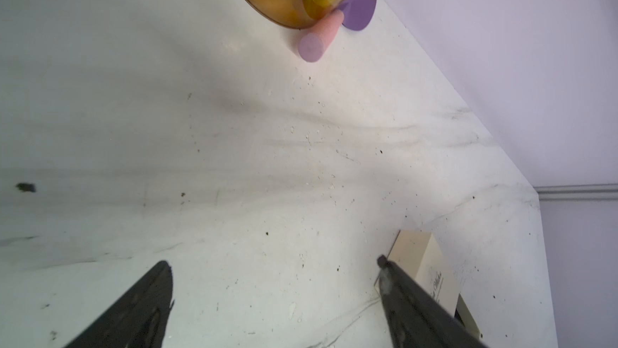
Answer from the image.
What's the lateral misalignment of the box at pixel [415, 254] relative to the jaws? Use cm. A rough figure will do. Just the number. Use signs: + is right.
+15
In the approach direction, what's the distance between the fingertips and the box at pixel [415, 254]? Use cm. A rough figure will do. Just the number.
11
